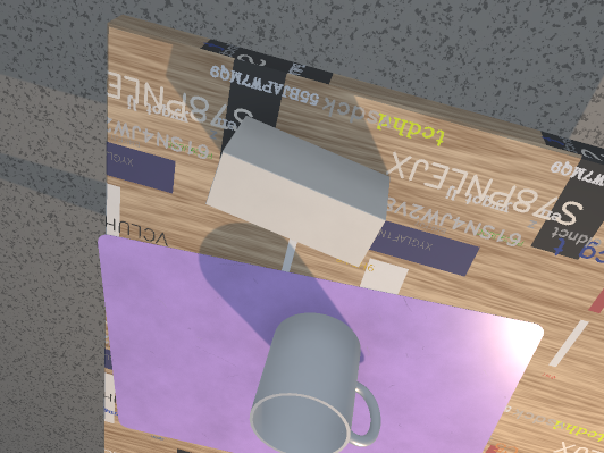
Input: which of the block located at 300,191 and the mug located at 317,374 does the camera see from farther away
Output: mug
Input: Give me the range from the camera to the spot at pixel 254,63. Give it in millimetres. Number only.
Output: 415
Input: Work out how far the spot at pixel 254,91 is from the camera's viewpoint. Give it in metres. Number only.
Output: 0.423
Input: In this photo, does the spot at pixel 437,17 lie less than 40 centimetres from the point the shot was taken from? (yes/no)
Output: no
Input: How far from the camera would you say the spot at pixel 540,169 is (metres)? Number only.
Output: 0.417
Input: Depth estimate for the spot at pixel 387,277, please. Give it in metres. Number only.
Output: 0.501
